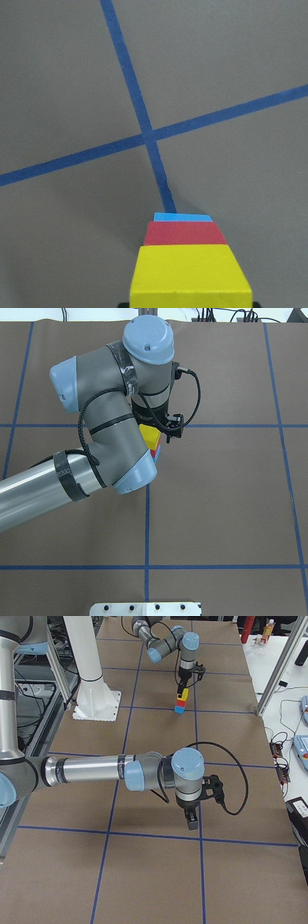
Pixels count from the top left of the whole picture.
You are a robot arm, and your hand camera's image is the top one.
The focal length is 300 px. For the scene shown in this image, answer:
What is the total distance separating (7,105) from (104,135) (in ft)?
0.29

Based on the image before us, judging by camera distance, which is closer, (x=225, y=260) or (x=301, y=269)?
(x=225, y=260)

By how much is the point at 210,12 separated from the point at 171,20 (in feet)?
0.11

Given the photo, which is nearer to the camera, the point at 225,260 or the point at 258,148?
the point at 225,260

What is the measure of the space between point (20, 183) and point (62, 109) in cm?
7.7

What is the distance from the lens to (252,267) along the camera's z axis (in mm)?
270

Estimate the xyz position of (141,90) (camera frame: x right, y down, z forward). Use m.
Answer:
(-0.010, -0.056, 0.264)

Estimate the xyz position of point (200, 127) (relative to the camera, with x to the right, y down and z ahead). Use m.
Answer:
(0.041, -0.024, 0.265)

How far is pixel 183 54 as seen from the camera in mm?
261

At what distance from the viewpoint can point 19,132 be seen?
0.888 feet

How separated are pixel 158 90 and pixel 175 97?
0.052 feet

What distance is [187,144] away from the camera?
266 mm

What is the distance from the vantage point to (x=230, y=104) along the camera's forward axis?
10.32 inches

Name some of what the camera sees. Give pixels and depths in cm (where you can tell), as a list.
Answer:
- red block [183, 231]: 19.8 cm
- blue block [182, 217]
- yellow block [190, 272]: 14.5 cm

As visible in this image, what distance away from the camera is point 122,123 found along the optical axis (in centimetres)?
26.7

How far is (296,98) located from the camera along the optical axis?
0.26 metres

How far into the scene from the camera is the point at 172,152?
0.876ft

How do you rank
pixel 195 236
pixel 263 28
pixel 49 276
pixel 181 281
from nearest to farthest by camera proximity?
pixel 181 281 → pixel 195 236 → pixel 263 28 → pixel 49 276
